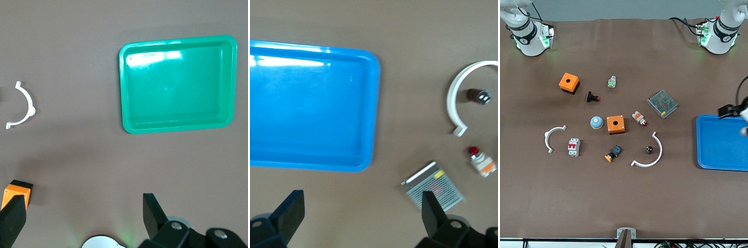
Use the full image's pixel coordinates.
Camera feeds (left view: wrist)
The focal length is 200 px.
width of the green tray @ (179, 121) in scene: 33.3 centimetres
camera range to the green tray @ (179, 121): 61.8 centimetres
